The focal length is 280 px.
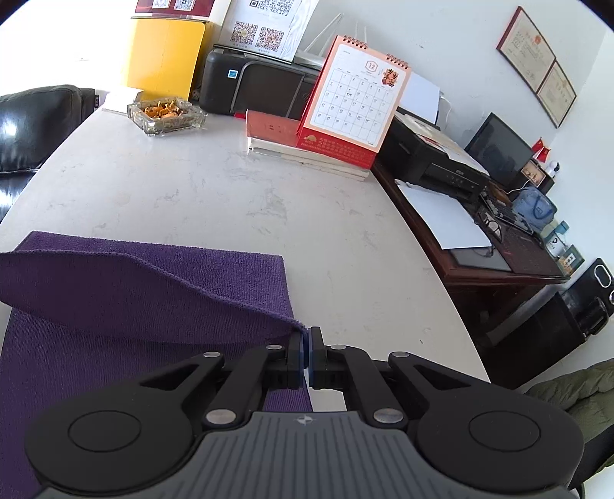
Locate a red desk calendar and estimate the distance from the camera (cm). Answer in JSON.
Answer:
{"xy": [355, 104], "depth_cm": 49.2}

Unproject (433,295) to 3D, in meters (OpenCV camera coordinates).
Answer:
(0.202, 0.048, 0.420)

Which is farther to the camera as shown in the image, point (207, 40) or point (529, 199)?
point (529, 199)

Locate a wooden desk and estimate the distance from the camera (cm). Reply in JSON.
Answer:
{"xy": [462, 271], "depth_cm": 57.9}

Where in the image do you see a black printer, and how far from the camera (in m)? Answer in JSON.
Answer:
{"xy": [261, 88], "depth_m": 0.572}

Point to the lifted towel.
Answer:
[127,292]

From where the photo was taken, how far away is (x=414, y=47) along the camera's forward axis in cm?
77.6

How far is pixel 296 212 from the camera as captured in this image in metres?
0.44

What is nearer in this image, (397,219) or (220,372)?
(220,372)

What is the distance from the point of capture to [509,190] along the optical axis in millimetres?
1333

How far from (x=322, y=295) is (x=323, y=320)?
35 mm

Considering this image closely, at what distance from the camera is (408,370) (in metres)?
0.08

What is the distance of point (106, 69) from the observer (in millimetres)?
605

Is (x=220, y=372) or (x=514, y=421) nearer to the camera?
(x=514, y=421)

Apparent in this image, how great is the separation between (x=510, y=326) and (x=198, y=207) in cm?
174.2

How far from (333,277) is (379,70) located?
415 mm

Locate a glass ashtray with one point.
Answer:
[166, 115]

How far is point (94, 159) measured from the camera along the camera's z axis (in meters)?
0.36

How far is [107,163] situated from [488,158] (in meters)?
1.46

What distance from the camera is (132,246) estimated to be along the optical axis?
0.879 ft

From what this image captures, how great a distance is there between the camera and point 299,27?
537mm

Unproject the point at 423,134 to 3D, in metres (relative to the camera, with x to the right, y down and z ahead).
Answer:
(0.340, -0.376, 0.715)
